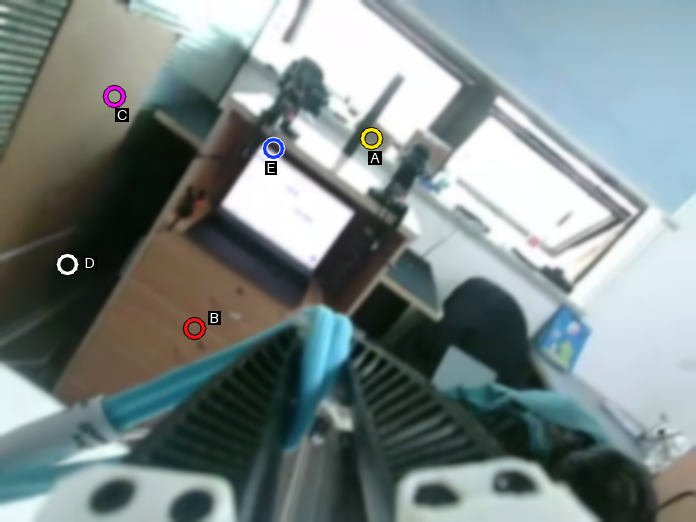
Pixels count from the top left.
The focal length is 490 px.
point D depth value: 1.78m.
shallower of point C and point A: Point C.
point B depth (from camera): 1.27m.
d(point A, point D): 1.34m.
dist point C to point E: 0.49m.
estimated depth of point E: 1.44m.
